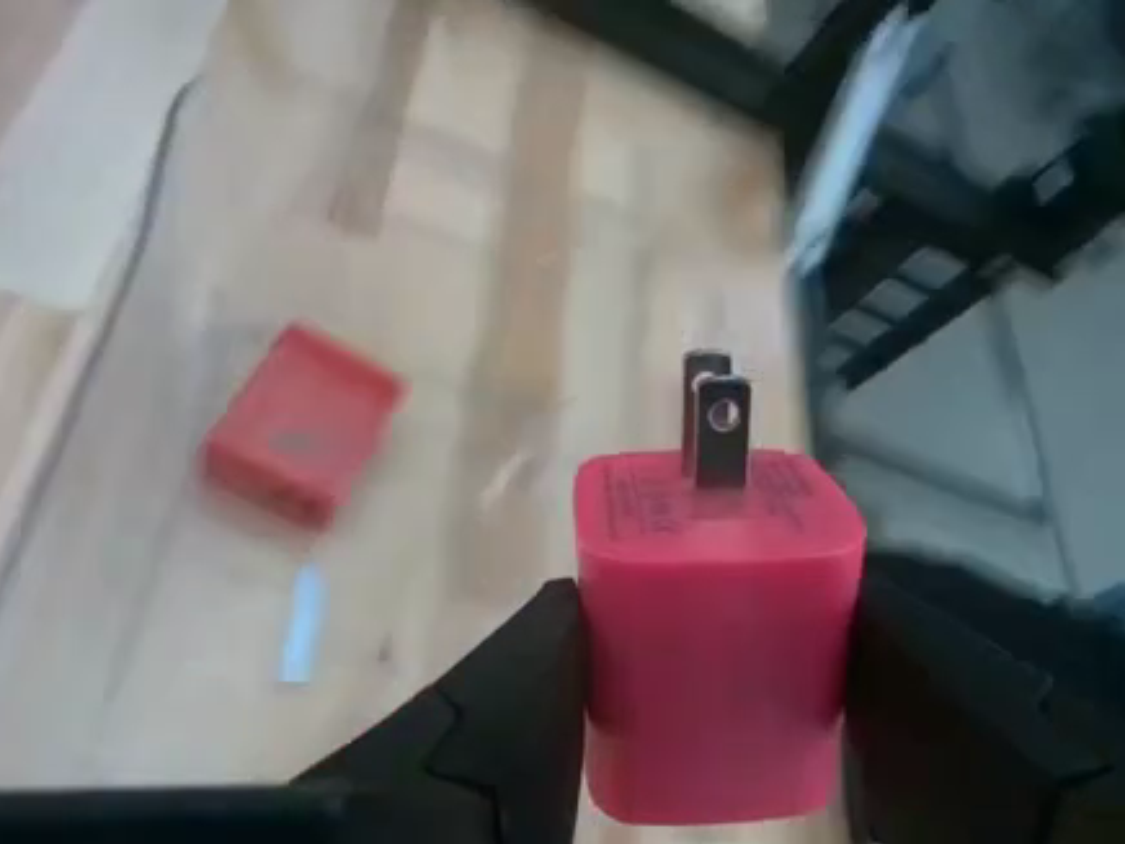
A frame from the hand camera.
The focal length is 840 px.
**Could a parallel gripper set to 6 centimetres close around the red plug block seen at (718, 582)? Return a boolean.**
true

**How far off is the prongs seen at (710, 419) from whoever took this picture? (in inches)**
In this image, the depth of the prongs seen at (710, 419) is roughly 4.0 inches.

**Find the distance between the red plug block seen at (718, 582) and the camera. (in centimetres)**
In this image, the depth of the red plug block seen at (718, 582) is roughly 9.4 centimetres.

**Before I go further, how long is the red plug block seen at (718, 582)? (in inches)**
Along its longest axis, the red plug block seen at (718, 582) measures 2.3 inches.

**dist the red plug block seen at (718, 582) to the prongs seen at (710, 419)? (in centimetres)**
The segment joining the red plug block seen at (718, 582) and the prongs seen at (710, 419) has a length of 2.1 centimetres.

